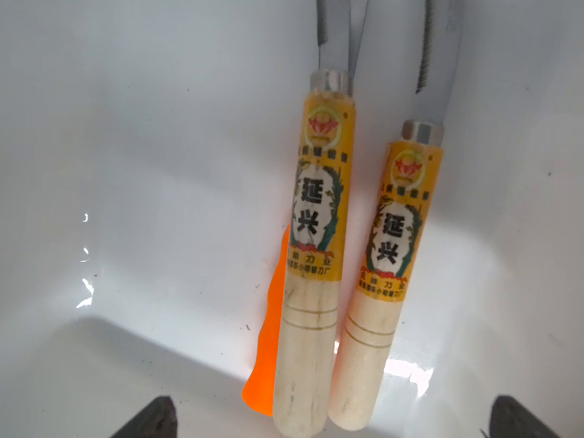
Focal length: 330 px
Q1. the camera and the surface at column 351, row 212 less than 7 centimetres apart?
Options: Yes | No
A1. No

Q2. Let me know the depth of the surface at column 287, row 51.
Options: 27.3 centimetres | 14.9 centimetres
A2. 14.9 centimetres

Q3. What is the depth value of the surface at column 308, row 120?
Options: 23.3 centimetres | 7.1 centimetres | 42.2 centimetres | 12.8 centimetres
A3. 12.8 centimetres

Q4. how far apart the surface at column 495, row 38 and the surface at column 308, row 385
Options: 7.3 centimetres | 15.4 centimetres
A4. 15.4 centimetres

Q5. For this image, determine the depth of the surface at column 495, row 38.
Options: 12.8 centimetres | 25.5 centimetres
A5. 12.8 centimetres

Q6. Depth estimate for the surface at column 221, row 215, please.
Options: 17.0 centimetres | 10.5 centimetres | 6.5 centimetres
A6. 17.0 centimetres

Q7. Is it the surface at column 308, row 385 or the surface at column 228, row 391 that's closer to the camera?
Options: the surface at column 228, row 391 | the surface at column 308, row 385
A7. the surface at column 308, row 385

